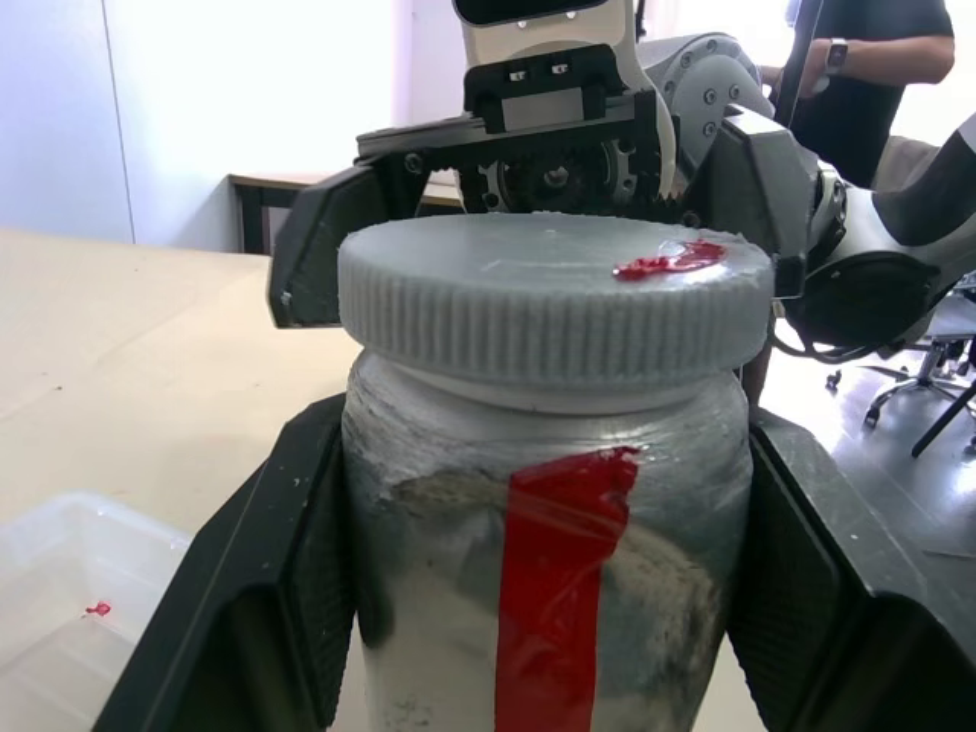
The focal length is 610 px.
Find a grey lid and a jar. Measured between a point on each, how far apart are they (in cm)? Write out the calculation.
Grey lid: pixel (493, 298), depth ≈ 5.7 cm
Jar: pixel (546, 415), depth ≈ 6.1 cm
Gap in the image plane ≈ 1.3 cm
Depth gap = 6.1 − 5.7 = 0.4 cm
Straight-line distance = √(gap in the image plane² + depth gap²) = √(1.3² + 0.4²) = 1.4 cm
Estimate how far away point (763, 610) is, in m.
0.071
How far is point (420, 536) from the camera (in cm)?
6.7
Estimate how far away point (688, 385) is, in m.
0.063
